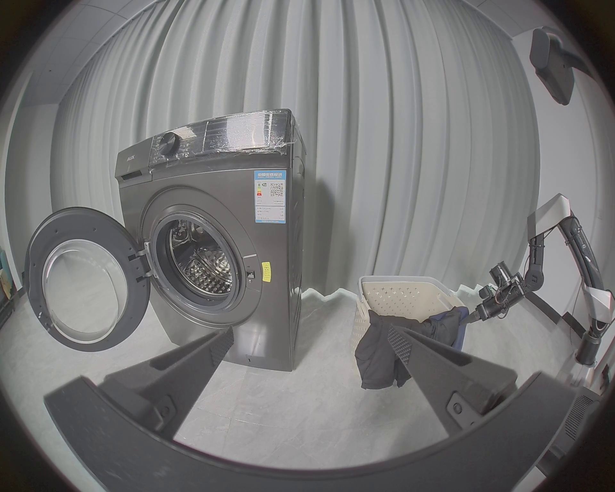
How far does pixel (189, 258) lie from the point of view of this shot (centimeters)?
~68.9 centimeters

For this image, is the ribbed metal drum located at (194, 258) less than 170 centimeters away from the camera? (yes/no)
yes

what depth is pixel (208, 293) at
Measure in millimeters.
~544 millimeters

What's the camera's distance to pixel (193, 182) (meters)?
~0.329 meters

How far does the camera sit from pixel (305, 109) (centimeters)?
~68.7 centimeters

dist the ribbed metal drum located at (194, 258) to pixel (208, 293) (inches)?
~11.0 inches

